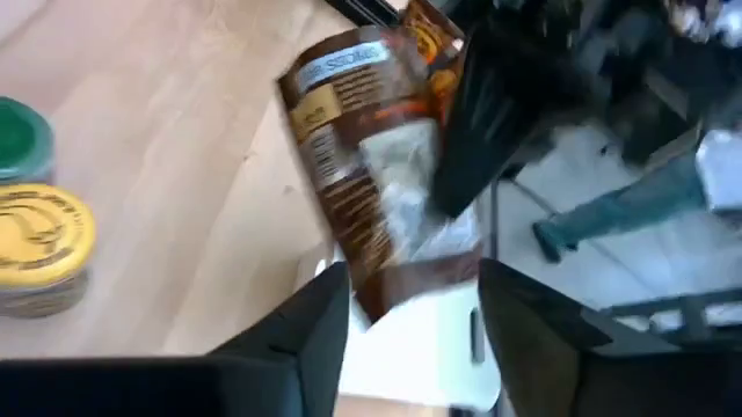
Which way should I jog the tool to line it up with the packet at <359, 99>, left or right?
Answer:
From what I can see, left.
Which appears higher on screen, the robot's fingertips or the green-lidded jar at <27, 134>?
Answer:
The green-lidded jar at <27, 134> is higher in the camera image.
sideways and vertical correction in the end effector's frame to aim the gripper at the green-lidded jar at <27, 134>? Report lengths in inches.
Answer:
Move 7.1 inches left and 1.0 inches up.
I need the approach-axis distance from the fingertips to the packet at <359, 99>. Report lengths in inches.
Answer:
Close to 2.5 inches.
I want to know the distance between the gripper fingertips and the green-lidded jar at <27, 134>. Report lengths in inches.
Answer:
Close to 7.9 inches.
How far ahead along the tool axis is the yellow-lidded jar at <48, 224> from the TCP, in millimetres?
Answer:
64 millimetres more.
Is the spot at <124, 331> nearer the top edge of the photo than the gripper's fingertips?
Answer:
No.
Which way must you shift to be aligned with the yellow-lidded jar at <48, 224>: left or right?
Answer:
Should be left.
